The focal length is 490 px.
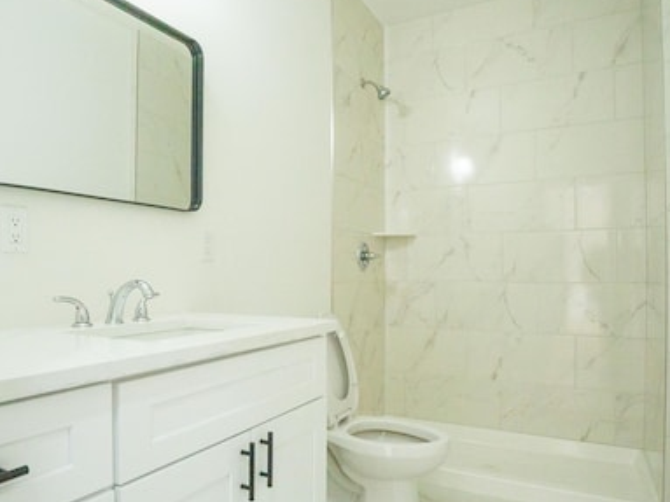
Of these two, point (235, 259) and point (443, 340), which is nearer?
point (235, 259)

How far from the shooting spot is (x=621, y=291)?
2.67 m

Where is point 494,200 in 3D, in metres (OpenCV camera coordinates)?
(0.86, -0.27, 2.92)

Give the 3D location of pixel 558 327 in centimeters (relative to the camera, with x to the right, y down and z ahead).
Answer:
(115, 41, 277)

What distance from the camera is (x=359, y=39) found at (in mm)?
2817

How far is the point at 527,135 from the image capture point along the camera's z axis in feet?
9.41

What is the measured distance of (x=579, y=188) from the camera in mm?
2764

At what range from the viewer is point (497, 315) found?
2.88m

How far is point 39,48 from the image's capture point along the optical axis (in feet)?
3.66

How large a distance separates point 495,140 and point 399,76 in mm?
710

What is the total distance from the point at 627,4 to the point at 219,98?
222 centimetres

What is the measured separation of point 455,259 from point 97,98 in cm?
220

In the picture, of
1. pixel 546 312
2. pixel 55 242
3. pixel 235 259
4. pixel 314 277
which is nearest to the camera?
pixel 55 242

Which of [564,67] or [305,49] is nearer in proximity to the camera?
[305,49]

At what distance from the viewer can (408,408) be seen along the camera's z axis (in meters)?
2.98

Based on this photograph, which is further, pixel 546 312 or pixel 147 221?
pixel 546 312

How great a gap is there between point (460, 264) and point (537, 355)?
627 millimetres

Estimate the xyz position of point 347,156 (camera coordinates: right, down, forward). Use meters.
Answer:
(0.05, -0.48, 2.62)

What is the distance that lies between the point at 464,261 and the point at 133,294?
2.07m

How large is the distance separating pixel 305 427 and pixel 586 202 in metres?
2.13

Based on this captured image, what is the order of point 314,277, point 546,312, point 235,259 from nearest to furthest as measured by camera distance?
1. point 235,259
2. point 314,277
3. point 546,312

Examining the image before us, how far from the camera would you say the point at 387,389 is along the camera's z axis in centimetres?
302

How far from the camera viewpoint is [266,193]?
6.35ft
